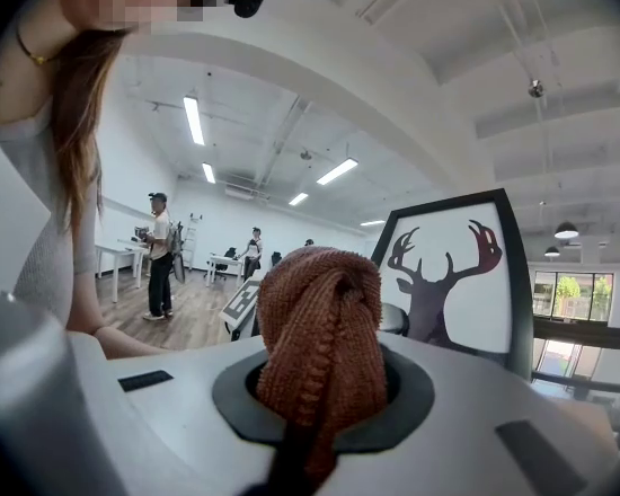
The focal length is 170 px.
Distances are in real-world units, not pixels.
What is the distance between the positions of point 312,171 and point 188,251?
5.446 m

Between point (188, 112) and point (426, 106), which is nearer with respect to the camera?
point (426, 106)

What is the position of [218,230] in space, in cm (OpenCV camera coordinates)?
(-360.5, -66.0, 632.1)

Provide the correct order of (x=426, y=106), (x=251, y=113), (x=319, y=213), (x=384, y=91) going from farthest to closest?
(x=319, y=213) > (x=251, y=113) > (x=426, y=106) > (x=384, y=91)

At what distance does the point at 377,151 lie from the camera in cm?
348.6

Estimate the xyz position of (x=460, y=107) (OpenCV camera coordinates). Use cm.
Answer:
(235.1, -225.3, 161.2)

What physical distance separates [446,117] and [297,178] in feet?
15.726

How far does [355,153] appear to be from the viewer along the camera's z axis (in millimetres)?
3764

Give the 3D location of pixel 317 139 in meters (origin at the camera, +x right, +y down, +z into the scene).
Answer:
(0.130, -2.490, 3.495)

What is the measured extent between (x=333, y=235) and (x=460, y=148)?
628.7cm

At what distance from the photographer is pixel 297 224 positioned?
7.441 meters

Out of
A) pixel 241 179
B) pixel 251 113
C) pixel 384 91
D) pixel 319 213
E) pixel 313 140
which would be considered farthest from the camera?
pixel 319 213

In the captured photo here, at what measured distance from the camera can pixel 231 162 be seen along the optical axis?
4803 mm

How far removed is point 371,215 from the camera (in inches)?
267.74

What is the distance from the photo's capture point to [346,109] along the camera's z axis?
38.31 inches

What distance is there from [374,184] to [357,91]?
4565 mm

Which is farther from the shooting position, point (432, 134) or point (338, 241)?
point (338, 241)

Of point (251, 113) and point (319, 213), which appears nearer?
point (251, 113)

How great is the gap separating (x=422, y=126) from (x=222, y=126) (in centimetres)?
399.7

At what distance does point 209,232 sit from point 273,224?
2581 mm

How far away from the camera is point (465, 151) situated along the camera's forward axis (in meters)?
1.627

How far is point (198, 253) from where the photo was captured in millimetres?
6097

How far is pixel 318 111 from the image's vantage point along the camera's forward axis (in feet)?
8.738
